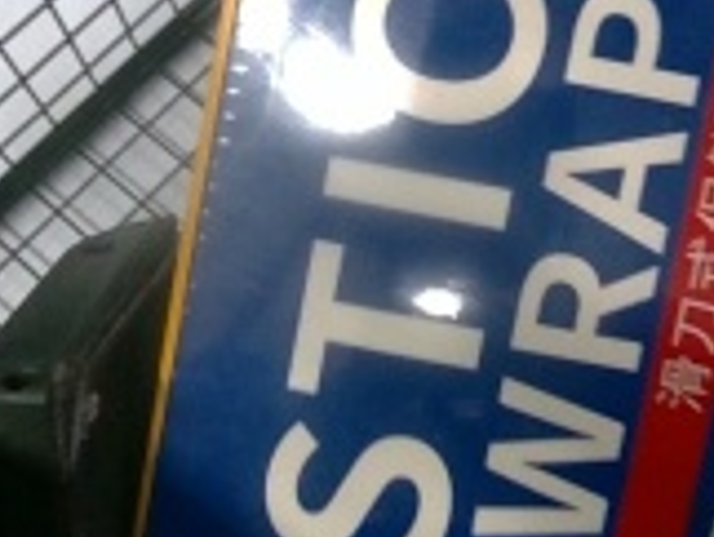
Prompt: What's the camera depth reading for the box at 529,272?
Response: I'd estimate 0.064 m.

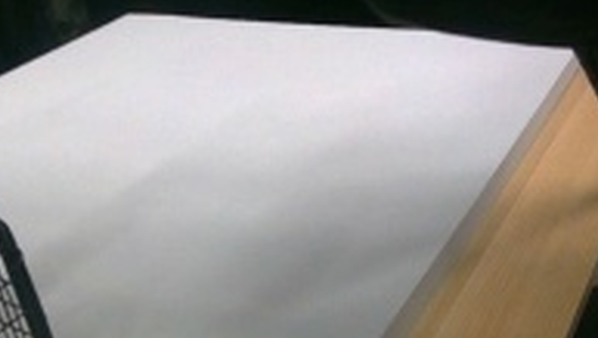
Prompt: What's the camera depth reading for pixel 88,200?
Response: I'd estimate 0.420 m.

